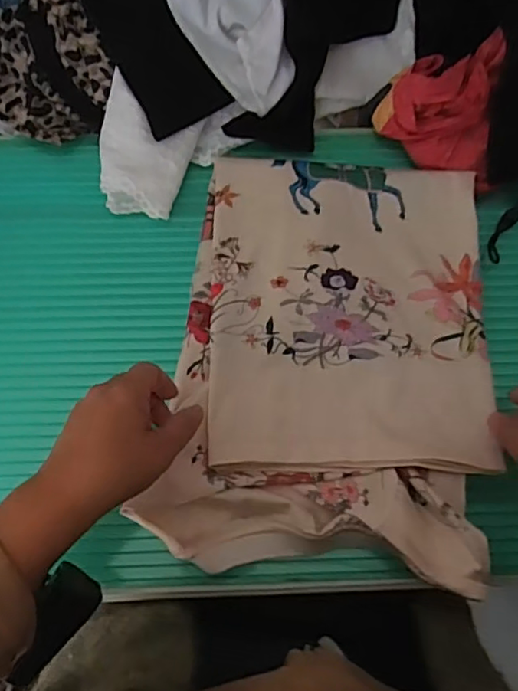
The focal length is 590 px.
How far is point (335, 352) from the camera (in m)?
0.472
